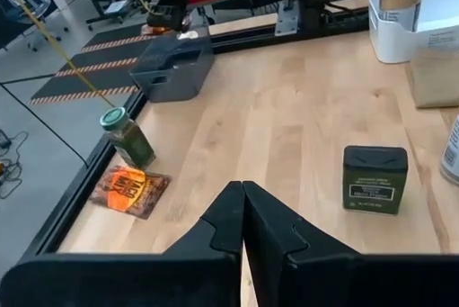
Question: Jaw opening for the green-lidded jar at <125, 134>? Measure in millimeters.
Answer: Maybe 49 mm.

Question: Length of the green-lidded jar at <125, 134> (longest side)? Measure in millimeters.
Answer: It's about 115 mm long.

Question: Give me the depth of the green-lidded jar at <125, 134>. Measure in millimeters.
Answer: Approximately 461 mm.

